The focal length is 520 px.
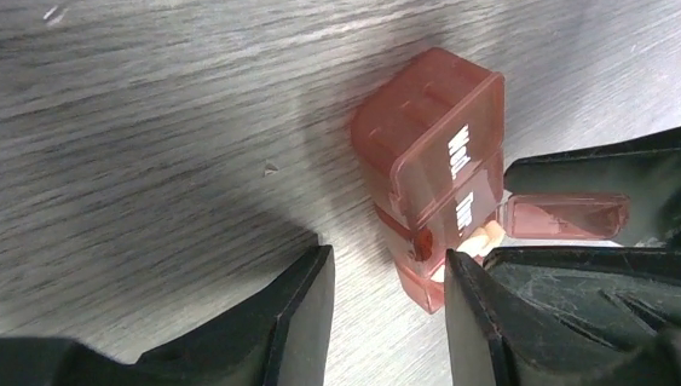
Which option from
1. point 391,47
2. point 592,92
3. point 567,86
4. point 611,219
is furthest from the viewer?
point 592,92

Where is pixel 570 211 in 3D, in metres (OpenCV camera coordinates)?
(0.075, 0.006, 0.163)

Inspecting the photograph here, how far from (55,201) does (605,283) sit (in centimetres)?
13.6

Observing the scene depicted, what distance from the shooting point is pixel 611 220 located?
15.9 centimetres

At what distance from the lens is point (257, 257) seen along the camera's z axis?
0.134m

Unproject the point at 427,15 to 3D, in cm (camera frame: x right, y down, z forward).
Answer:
(2.2, -4.4, 12.8)

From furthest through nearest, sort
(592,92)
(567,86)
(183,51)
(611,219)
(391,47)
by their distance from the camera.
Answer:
(592,92)
(567,86)
(611,219)
(391,47)
(183,51)

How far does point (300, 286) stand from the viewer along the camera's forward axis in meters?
0.107

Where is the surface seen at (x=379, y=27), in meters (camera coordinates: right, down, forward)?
(0.009, -0.038, 0.119)

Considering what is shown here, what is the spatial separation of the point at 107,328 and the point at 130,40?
61mm

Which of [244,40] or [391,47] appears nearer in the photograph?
[244,40]

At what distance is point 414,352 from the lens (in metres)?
0.254

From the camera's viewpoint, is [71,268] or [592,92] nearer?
[71,268]

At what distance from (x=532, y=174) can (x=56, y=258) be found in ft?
0.492

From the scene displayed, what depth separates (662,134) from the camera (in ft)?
0.559

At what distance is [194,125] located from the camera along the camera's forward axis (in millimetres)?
101

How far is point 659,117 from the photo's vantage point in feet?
1.170

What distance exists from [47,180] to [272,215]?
5.2cm

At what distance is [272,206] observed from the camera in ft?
0.419

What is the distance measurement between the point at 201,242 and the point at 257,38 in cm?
4.6

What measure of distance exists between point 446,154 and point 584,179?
8.5 cm

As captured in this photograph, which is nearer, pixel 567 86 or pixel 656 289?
pixel 656 289

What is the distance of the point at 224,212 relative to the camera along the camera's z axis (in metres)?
0.118
